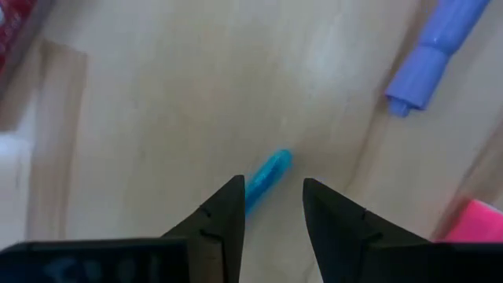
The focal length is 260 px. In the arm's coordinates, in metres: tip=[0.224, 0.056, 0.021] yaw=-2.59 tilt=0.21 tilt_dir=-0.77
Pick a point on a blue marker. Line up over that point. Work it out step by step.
Blue marker: at (263, 180)
Spot straight below the gripper: (276, 178)
Error right in the picture: about -0.006 m
Error up in the picture: about -0.001 m
Picture right, in the arm's axes = (cos(yaw), sin(yaw)) = (cos(-2.59), sin(-2.59)) = (-0.852, -0.524)
Picture up, in the arm's axes = (-sin(yaw), cos(yaw)) = (0.524, -0.852)
Move = error right * picture right + error up * picture up = -0.006 * (-0.852, -0.524) + (-0.001) * (0.524, -0.852) = (0.005, 0.004) m
New position = tip + move = (0.224, 0.056) + (0.005, 0.004) = (0.229, 0.060) m
Distance to move = sqrt(0.005^2 + 0.004^2) = 0.006 m
Lined up before the move (within 0.02 m)? 0.006 < 0.02, so yes
